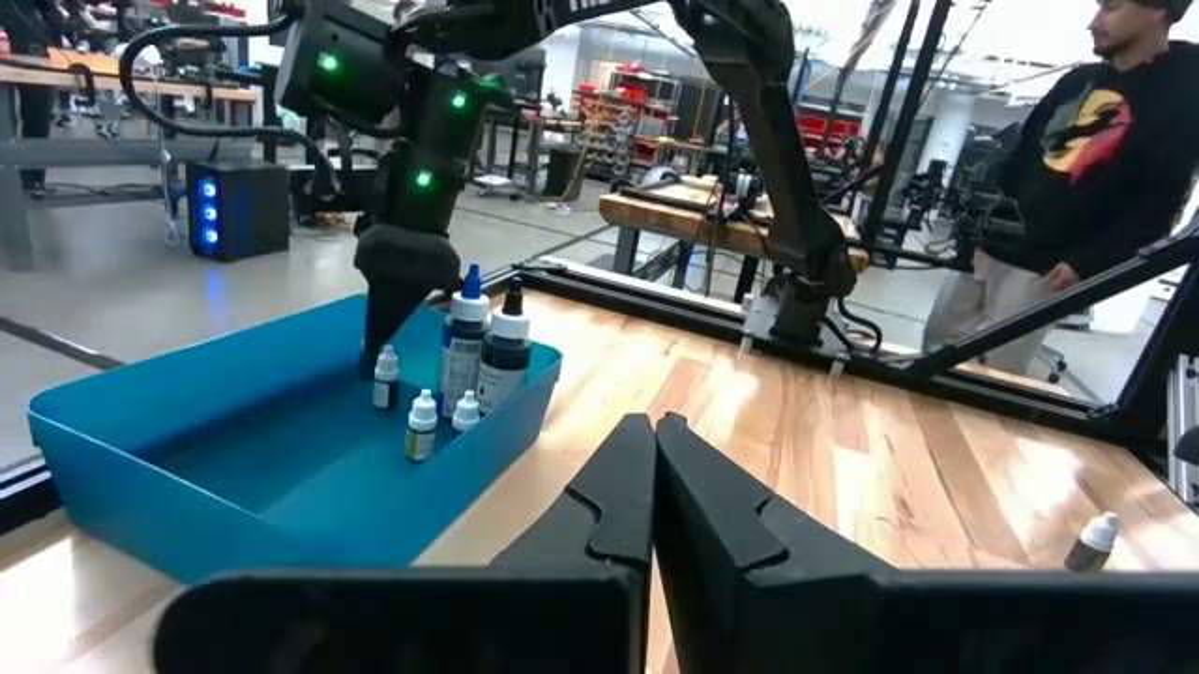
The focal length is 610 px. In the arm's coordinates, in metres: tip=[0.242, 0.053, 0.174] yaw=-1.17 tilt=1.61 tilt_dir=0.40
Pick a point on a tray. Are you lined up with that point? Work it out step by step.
Tray: at (225, 468)
Where the gripper would land if lowered straight down: below the image
Error right in the image ≈ -0.214 m
Error up in the image ≈ 0.224 m
Image right, in the arm's axes = (cos(yaw), sin(yaw)) = (cos(-1.17), sin(-1.17)) = (0.390, -0.921)
Image up, in the arm's axes = (-sin(yaw), cos(yaw)) = (0.921, 0.390)
Move = error right × image right + error up × image up = -0.214 × (0.390, -0.921) + 0.224 × (0.921, 0.390) = (0.123, 0.284) m
Target = tip + move = (0.242, 0.053) + (0.123, 0.284) = (0.365, 0.337) m
Length of the move = √(0.123² + 0.284²) = 0.309 m
Lined up (within 0.02 m)? 0.309 ≥ 0.02, so no
